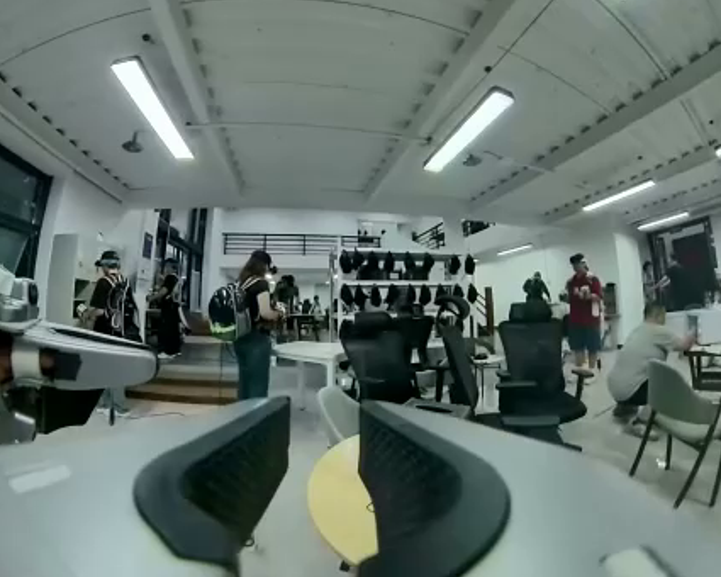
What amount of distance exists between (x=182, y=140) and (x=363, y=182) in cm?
248.2

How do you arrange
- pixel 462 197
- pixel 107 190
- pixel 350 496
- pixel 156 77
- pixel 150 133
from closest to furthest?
pixel 350 496, pixel 156 77, pixel 150 133, pixel 107 190, pixel 462 197

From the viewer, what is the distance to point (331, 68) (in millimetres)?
1555

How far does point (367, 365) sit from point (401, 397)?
1.145ft

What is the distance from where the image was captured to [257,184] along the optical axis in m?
3.338

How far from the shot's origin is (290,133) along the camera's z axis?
7.567ft

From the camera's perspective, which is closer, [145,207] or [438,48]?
[438,48]

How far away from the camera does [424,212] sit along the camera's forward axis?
410.3cm

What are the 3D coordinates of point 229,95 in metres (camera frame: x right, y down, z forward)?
(-1.064, -1.633, 1.652)

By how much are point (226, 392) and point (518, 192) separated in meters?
5.048

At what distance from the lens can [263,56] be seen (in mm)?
1343

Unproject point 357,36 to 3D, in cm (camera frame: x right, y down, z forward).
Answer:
(3.3, -169.2, 128.7)

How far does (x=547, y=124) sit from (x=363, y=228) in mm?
3430

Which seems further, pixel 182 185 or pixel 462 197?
pixel 462 197

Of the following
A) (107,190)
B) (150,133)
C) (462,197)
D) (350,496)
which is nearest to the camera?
(350,496)

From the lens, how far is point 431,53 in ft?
4.734

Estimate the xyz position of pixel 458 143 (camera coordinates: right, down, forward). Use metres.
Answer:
(0.904, -1.269, 2.046)

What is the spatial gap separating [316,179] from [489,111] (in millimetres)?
2391

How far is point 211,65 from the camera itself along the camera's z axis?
50.99 inches

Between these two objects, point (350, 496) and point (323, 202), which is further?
point (323, 202)

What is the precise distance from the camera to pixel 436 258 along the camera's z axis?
3547mm

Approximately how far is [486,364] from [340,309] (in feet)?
6.317

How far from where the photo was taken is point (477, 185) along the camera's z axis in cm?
370.6
